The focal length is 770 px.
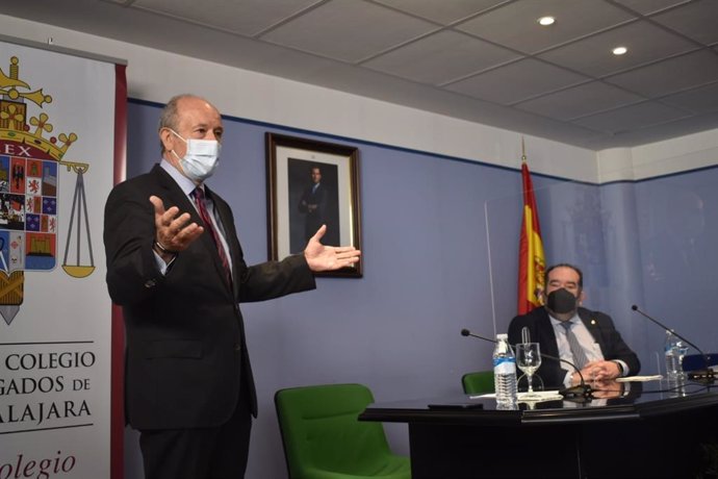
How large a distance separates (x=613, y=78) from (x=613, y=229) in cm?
108

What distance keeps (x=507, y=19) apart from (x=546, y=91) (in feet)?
4.26

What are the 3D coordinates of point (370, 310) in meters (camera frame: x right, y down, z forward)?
(0.07, 0.45, 4.80)

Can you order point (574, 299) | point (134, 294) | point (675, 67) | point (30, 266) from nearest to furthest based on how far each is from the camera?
point (134, 294), point (30, 266), point (574, 299), point (675, 67)

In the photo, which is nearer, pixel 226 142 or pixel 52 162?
pixel 52 162

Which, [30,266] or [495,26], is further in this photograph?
[495,26]

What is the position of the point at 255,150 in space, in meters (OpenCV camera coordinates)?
(-0.59, -0.51, 4.37)

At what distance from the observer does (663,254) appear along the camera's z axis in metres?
4.36

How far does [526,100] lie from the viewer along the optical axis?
5281 mm

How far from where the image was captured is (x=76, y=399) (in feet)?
10.8

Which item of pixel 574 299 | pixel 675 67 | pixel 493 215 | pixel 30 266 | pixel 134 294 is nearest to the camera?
pixel 134 294

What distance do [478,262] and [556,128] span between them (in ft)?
4.28

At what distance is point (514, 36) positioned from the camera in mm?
4156

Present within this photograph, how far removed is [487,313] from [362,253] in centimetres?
127

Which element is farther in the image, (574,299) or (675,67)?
(675,67)

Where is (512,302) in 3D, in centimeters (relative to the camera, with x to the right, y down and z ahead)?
(115, 47, 576)

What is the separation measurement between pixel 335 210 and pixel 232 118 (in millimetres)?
857

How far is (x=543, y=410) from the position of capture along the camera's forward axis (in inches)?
85.3

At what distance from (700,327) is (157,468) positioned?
3117mm

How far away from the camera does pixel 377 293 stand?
486 cm

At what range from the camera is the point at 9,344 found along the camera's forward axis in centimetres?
318

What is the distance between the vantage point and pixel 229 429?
2197mm

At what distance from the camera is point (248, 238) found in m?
4.27
